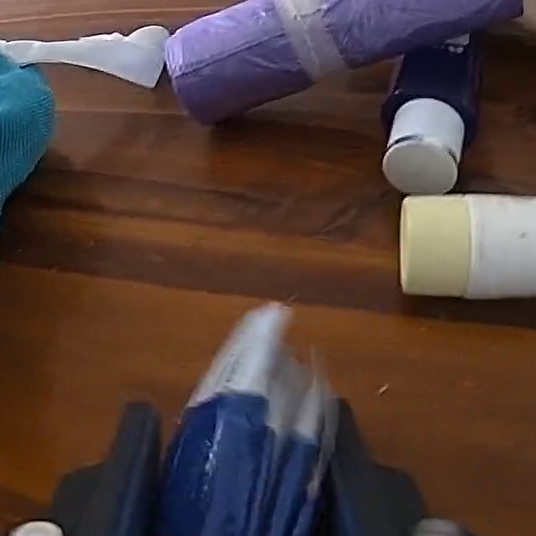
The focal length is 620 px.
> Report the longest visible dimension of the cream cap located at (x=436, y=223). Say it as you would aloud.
Two centimetres.
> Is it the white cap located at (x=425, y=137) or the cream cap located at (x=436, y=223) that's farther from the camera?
The white cap.
